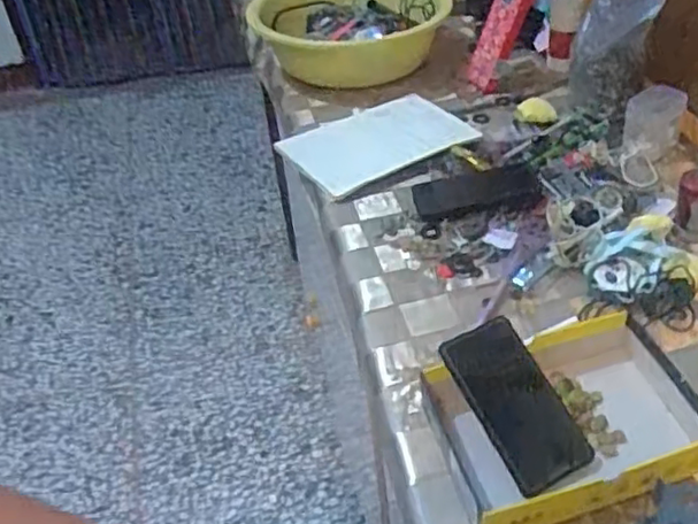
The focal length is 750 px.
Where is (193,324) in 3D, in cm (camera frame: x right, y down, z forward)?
(-35.0, 14.1, 177.9)

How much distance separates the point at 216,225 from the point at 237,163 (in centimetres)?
25.5

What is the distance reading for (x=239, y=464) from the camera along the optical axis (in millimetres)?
1535

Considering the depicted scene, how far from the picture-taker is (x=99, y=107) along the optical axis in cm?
237.8

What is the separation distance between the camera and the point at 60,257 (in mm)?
1962

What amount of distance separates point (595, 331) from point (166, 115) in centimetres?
190.8

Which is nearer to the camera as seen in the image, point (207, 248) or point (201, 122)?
point (207, 248)

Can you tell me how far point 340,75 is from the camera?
1.162 meters

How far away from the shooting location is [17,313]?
5.963ft

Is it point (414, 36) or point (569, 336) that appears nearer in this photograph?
point (569, 336)

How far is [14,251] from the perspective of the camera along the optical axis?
6.512 feet

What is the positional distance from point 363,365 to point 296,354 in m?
0.922

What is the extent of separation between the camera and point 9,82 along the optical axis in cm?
242.5

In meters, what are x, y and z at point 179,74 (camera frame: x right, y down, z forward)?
(-0.540, -0.611, 2.473)

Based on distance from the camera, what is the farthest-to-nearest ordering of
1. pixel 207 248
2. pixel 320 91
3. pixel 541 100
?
1. pixel 207 248
2. pixel 320 91
3. pixel 541 100

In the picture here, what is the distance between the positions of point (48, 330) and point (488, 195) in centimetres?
121.6

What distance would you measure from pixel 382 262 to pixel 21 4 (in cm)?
189.2

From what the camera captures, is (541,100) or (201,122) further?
(201,122)

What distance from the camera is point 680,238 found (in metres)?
0.835

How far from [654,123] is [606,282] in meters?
0.316

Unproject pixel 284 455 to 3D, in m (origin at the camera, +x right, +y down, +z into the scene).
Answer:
(-0.122, 0.380, 1.521)

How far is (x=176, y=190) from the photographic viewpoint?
215.1 centimetres

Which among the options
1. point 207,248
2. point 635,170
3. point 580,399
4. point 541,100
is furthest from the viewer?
point 207,248
